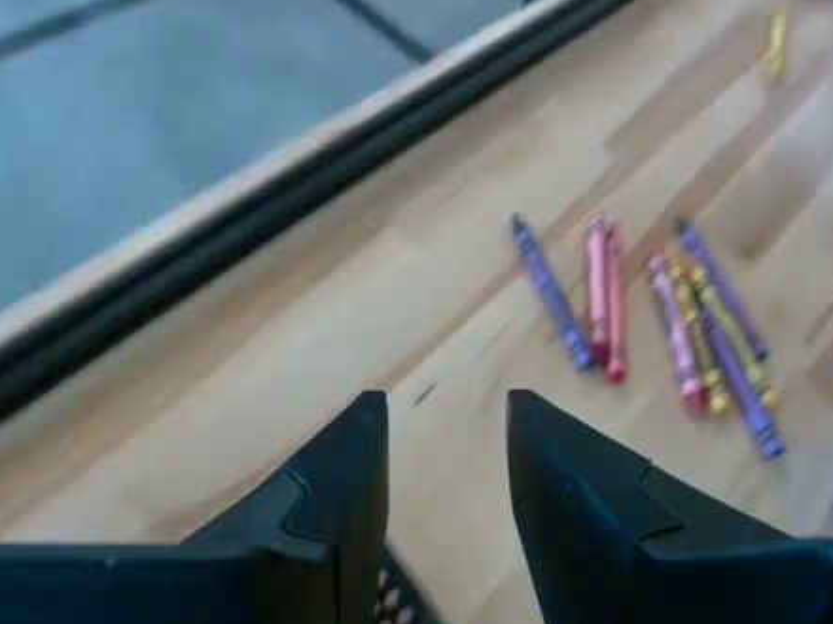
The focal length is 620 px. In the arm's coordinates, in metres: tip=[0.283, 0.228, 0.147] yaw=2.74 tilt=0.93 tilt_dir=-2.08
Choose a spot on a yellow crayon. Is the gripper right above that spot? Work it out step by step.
Yellow crayon: pixel (705, 290)
Where the gripper would land: (371, 578)
Gap right in the picture ~ 0.175 m
Gap up in the picture ~ 0.144 m
Picture right, in the arm's axes = (cos(yaw), sin(yaw)) = (cos(2.74), sin(2.74)) = (-0.920, 0.391)
Picture up, in the arm's axes = (-sin(yaw), cos(yaw)) = (-0.391, -0.920)
Move = gap right * picture right + gap up * picture up = 0.175 * (-0.920, 0.391) + 0.144 * (-0.391, -0.920) = (-0.217, -0.064) m
Goal = tip + move = (0.283, 0.228) + (-0.217, -0.064) = (0.066, 0.164) m
Distance to move = sqrt((-0.217)**2 + (-0.064)**2) = 0.226 m
Lined up (within 0.02 m)? 0.226 >= 0.02, so no
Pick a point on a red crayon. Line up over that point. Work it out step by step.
Red crayon: pixel (616, 350)
Where the gripper would land: (371, 578)
Gap right in the picture ~ 0.117 m
Gap up in the picture ~ 0.104 m
Picture right, in the arm's axes = (cos(yaw), sin(yaw)) = (cos(2.74), sin(2.74)) = (-0.920, 0.391)
Picture up, in the arm's axes = (-sin(yaw), cos(yaw)) = (-0.391, -0.920)
Move = gap right * picture right + gap up * picture up = 0.117 * (-0.920, 0.391) + 0.104 * (-0.391, -0.920) = (-0.148, -0.050) m
Goal = tip + move = (0.283, 0.228) + (-0.148, -0.050) = (0.135, 0.178) m
Distance to move = sqrt((-0.148)**2 + (-0.050)**2) = 0.156 m
Lined up before the move (within 0.02 m)? 0.156 >= 0.02, so no
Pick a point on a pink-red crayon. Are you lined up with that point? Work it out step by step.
Pink-red crayon: pixel (595, 242)
Where the gripper would land: (371, 578)
Gap right in the picture ~ 0.117 m
Gap up in the picture ~ 0.168 m
Picture right, in the arm's axes = (cos(yaw), sin(yaw)) = (cos(2.74), sin(2.74)) = (-0.920, 0.391)
Picture up, in the arm's axes = (-sin(yaw), cos(yaw)) = (-0.391, -0.920)
Move = gap right * picture right + gap up * picture up = 0.117 * (-0.920, 0.391) + 0.168 * (-0.391, -0.920) = (-0.173, -0.109) m
Goal = tip + move = (0.283, 0.228) + (-0.173, -0.109) = (0.110, 0.119) m
Distance to move = sqrt((-0.173)**2 + (-0.109)**2) = 0.204 m
Lined up (within 0.02 m)? 0.204 >= 0.02, so no
